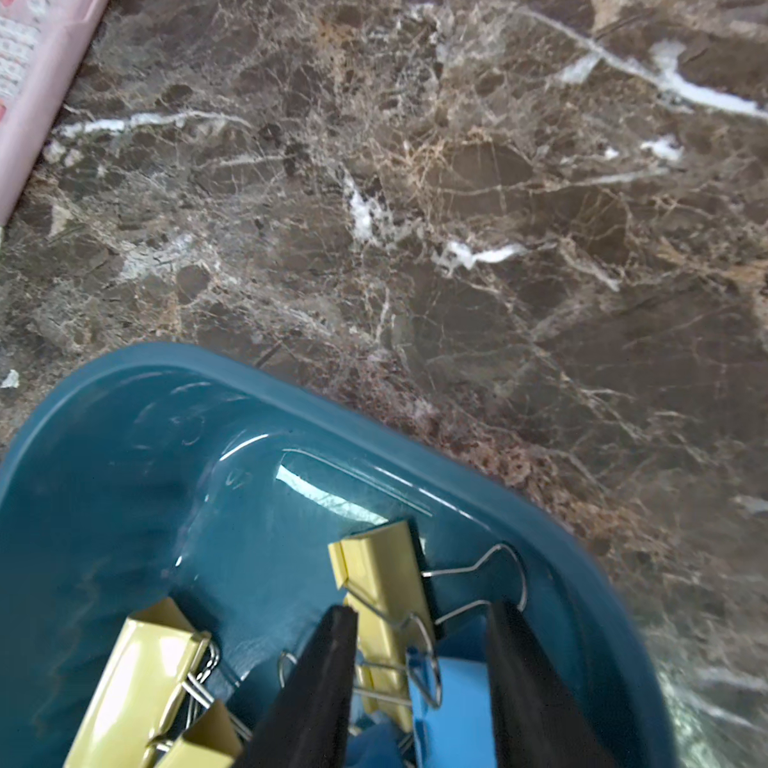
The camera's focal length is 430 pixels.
Suppose the pink calculator leans over sideways onto the yellow clip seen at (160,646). Which side of the pink calculator should be propped, left or right, camera's view? Right.
If the yellow clip shifted slightly right in the frame, would the horizontal distance between the yellow clip and the pink calculator shrink? No.
